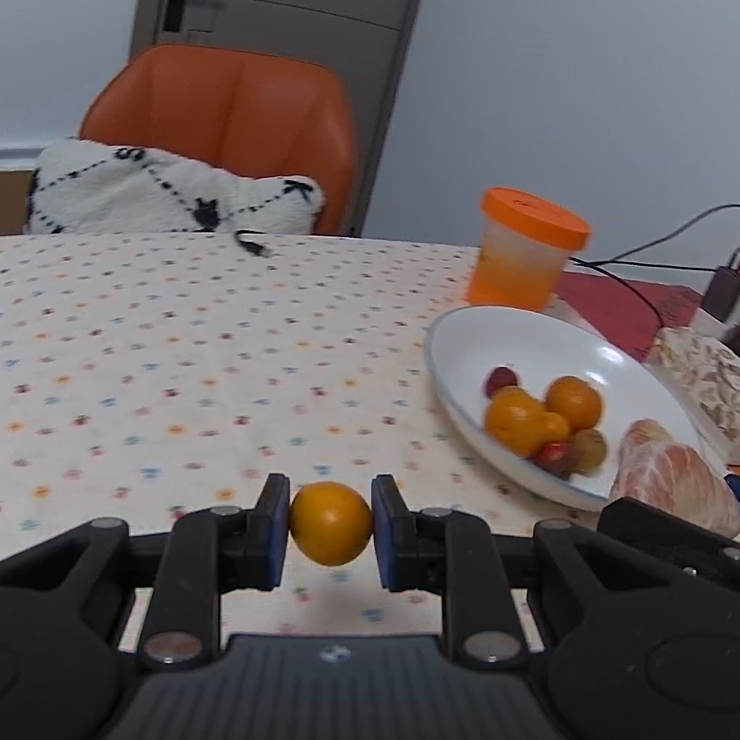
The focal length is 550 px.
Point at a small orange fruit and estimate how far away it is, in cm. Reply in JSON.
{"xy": [331, 523], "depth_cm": 13.3}
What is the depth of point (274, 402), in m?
0.309
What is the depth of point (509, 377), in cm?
34.2
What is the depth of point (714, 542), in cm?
9.8
